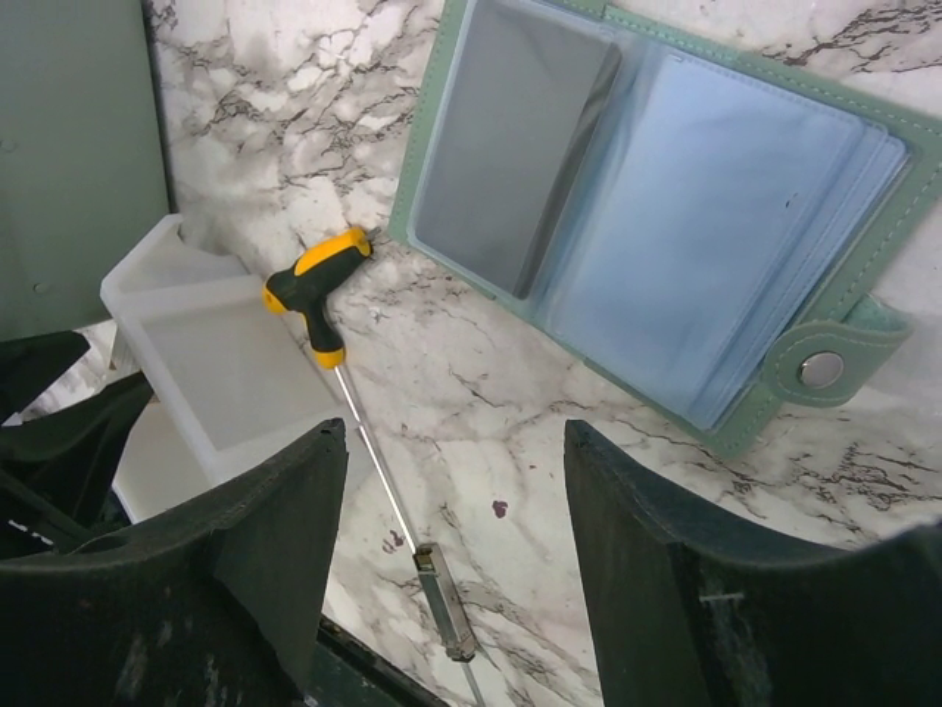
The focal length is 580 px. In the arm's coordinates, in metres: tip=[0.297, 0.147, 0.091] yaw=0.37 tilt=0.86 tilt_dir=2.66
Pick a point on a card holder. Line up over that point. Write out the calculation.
Card holder: at (668, 198)
Going straight down, the gripper lands at: (587, 367)
Offset right in the image ≈ 0.029 m
Offset up in the image ≈ 0.058 m
Image right, in the arm's axes = (cos(yaw), sin(yaw)) = (cos(0.37), sin(0.37)) = (0.932, 0.362)
Image up, in the arm's axes = (-sin(yaw), cos(yaw)) = (-0.362, 0.932)
Move = offset right * image right + offset up * image up = 0.029 * (0.932, 0.362) + 0.058 * (-0.362, 0.932) = (0.006, 0.065) m
Goal = tip + move = (0.297, 0.147) + (0.006, 0.065) = (0.303, 0.212) m
Distance to move = sqrt(0.006^2 + 0.065^2) = 0.065 m
Already lined up (within 0.02 m)? 0.065 >= 0.02, so no
